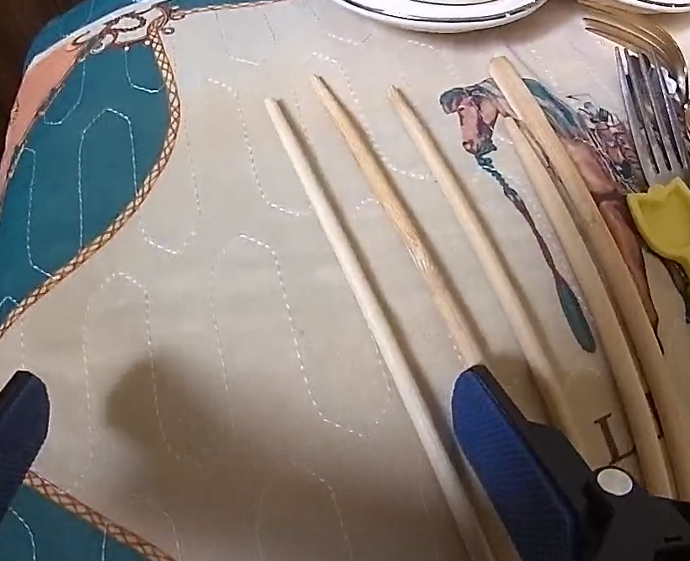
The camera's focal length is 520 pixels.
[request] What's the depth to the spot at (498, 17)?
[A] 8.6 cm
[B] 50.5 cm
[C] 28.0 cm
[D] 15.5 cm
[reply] [D]
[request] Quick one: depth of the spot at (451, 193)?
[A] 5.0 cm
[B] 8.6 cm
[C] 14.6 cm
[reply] [C]
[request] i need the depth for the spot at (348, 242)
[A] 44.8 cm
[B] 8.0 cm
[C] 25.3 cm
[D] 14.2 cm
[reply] [D]
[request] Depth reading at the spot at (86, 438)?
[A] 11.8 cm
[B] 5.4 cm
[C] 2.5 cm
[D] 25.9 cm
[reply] [A]
